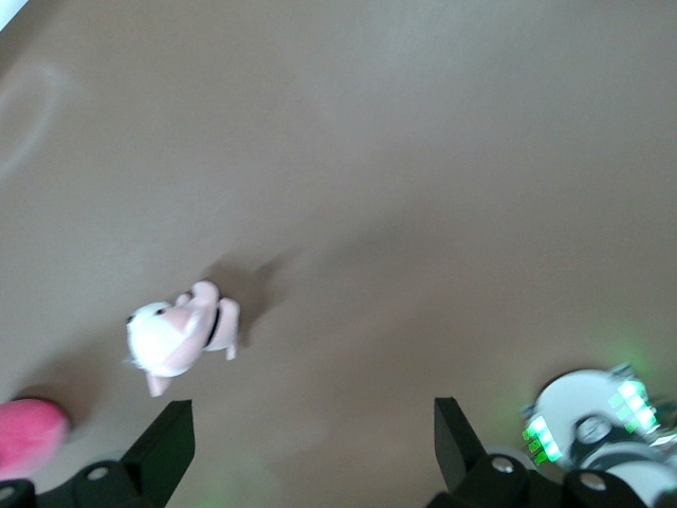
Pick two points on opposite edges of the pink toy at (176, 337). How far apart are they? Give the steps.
Real size ≈ 18.1 cm
Endpoints: (133, 359), (238, 307)
Apparent size = √((238 − 133)² + (359 − 307)²) = 117 px
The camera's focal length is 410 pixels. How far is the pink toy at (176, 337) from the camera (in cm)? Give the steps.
Depth = focal length × real size ÷ apparent size = 410 × 18.1 ÷ 117 = 63.4 cm
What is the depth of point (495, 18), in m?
0.521
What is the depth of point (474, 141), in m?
0.576
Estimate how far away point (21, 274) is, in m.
0.760
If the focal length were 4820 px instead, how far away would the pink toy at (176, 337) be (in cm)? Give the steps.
Depth = focal length × real size ÷ apparent size = 4820 × 18.1 ÷ 117 = 745.7 cm
